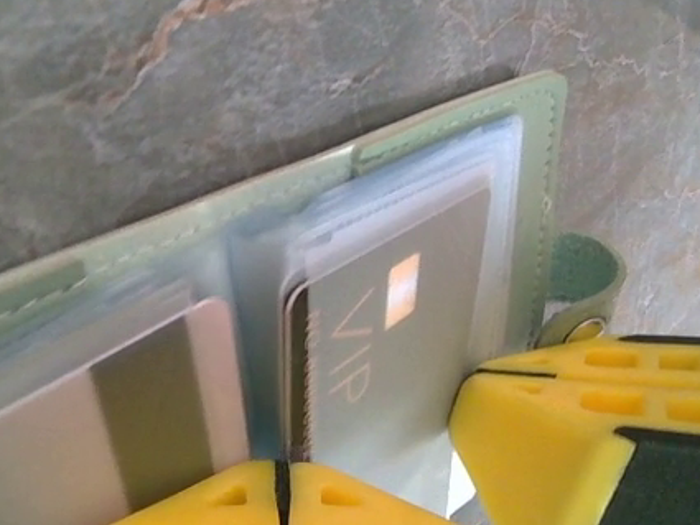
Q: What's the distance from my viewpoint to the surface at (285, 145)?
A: 0.091 metres
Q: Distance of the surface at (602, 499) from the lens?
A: 0.107 metres
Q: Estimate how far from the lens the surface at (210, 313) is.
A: 0.077 metres
